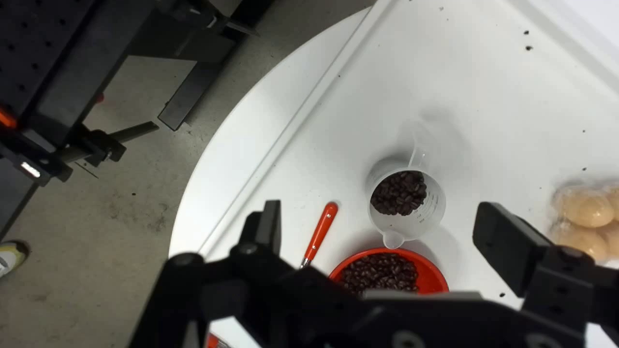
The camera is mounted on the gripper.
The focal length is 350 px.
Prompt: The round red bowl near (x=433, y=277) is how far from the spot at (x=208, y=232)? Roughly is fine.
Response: 31 centimeters

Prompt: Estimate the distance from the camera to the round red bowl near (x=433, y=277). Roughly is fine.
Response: 45 centimeters

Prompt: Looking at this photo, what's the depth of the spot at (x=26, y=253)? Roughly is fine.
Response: 151 centimeters

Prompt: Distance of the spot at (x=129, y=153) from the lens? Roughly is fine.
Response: 139 centimeters

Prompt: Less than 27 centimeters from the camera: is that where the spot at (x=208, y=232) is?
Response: No

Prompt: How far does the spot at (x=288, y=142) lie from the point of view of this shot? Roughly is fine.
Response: 45 centimeters

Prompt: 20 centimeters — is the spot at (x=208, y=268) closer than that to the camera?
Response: Yes

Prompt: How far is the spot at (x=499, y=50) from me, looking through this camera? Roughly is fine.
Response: 42 centimeters

